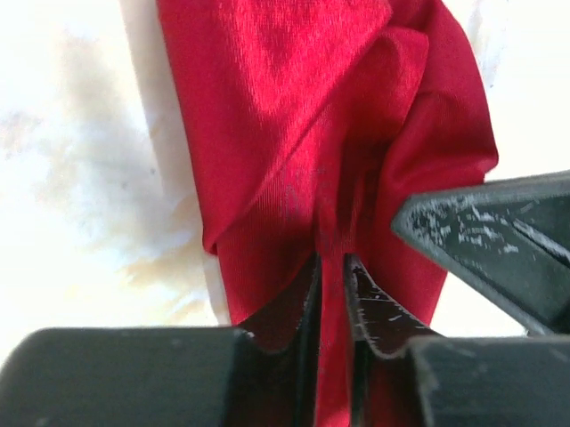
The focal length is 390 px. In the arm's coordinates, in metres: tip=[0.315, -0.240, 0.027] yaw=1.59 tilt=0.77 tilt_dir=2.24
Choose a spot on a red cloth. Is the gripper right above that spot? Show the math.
Red cloth: pixel (330, 91)
Spot straight below the gripper: (333, 263)
Gap right in the image: about -0.005 m
Gap up in the image: about 0.065 m
Image right, in the arm's axes = (cos(yaw), sin(yaw)) = (cos(1.59), sin(1.59)) = (-0.019, 1.000)
Image up, in the arm's axes = (-sin(yaw), cos(yaw)) = (-1.000, -0.019)
Move = gap right * image right + gap up * image up = -0.005 * (-0.019, 1.000) + 0.065 * (-1.000, -0.019) = (-0.065, -0.006) m
Goal = tip + move = (0.315, -0.240) + (-0.065, -0.006) = (0.250, -0.246) m
Distance to move = sqrt((-0.065)^2 + (-0.006)^2) = 0.065 m
Lined up (within 0.02 m)? 0.065 >= 0.02, so no
